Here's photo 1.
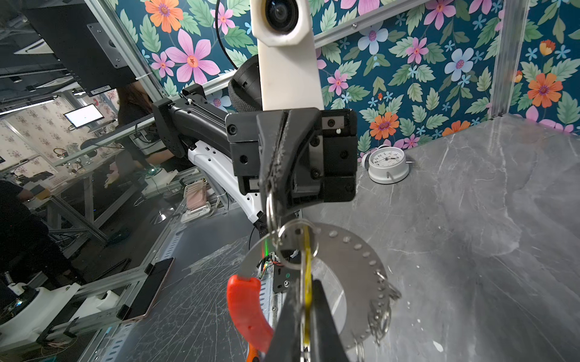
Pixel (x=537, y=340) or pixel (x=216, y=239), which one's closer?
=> Pixel (x=537, y=340).
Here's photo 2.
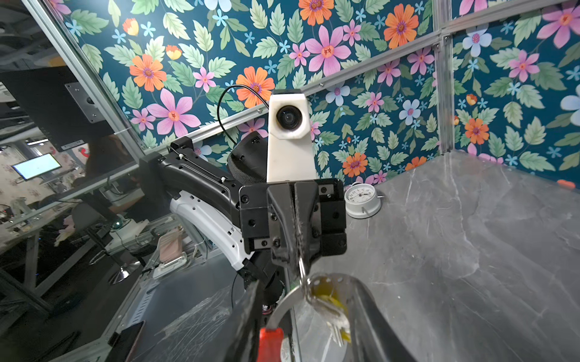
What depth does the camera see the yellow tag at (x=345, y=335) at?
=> Roughly 6.5 cm.
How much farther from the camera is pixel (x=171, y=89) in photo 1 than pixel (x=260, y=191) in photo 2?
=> 42.3 cm.
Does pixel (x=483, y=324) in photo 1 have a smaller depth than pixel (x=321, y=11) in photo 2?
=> Yep.
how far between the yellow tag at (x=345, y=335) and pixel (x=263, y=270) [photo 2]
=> Roughly 40.8 cm.
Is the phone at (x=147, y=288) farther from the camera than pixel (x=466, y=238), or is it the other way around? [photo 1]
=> The phone at (x=147, y=288).
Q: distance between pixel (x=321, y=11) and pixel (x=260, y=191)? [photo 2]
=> Roughly 63.1 cm.
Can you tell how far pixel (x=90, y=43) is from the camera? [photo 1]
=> Roughly 59.2 cm.
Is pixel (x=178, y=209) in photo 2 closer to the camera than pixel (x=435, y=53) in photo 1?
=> Yep.
